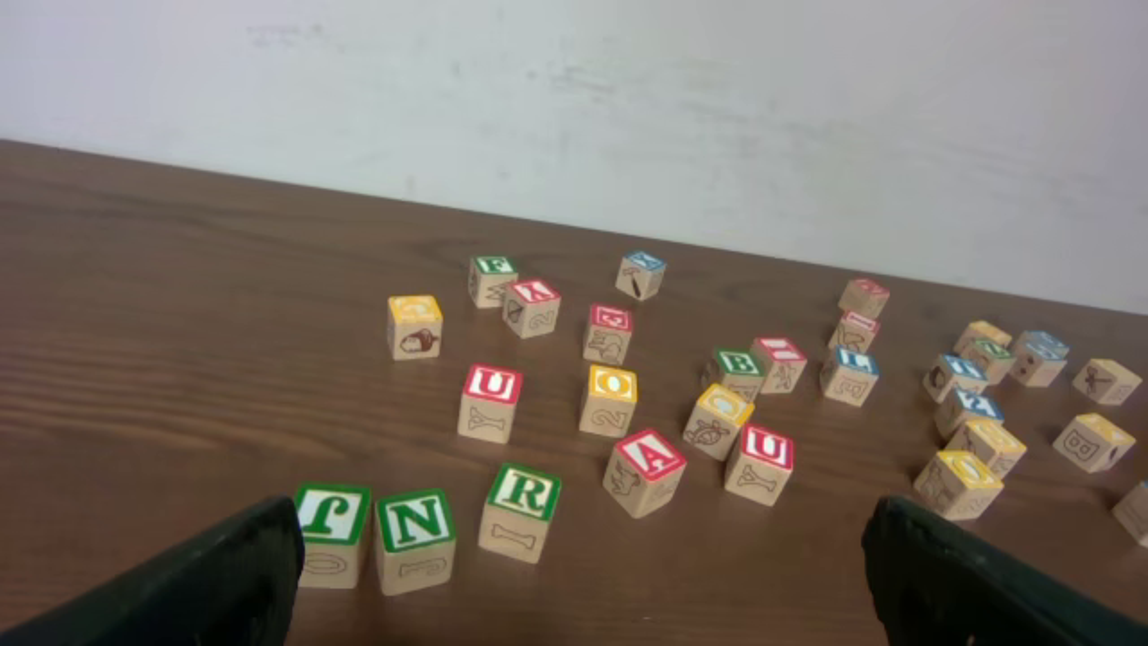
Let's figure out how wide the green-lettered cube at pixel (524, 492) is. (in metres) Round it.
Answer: 0.03 metres
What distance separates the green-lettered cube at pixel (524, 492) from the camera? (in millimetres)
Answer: 271 millimetres
